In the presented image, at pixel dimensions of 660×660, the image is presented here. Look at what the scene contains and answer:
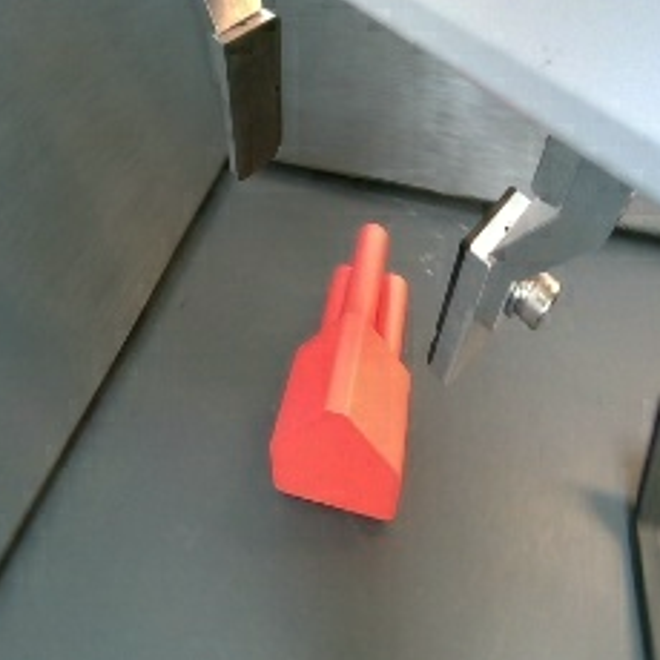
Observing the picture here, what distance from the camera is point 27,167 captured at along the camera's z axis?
0.214m

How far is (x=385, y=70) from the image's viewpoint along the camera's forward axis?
0.981 ft

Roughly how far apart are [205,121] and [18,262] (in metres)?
0.149

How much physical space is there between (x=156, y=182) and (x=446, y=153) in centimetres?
18.4

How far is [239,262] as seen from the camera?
0.277 metres

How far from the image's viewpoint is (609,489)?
202 mm

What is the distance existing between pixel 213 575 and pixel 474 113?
252 millimetres

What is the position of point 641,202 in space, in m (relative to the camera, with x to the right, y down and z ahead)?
(0.186, -0.057, 0.274)

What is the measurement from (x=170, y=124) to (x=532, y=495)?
0.261m

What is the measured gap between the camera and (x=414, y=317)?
0.254 meters

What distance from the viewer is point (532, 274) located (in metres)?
0.103

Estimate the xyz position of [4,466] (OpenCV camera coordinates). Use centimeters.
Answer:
(-14.0, 4.4, 18.5)

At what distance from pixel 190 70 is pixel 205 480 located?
0.219 m

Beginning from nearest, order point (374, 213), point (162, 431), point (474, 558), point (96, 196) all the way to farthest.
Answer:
point (474, 558) → point (162, 431) → point (96, 196) → point (374, 213)

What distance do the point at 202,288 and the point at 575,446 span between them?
0.680ft

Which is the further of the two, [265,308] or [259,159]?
[265,308]

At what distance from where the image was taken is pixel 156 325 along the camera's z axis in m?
0.251

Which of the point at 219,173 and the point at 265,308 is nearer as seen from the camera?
the point at 265,308

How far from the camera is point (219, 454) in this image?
0.693 feet

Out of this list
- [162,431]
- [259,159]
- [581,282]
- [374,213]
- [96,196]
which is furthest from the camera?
[374,213]

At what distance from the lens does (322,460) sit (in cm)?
17.6

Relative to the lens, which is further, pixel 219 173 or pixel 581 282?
pixel 219 173

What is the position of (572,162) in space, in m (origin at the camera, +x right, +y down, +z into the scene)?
(0.047, -0.024, 0.089)
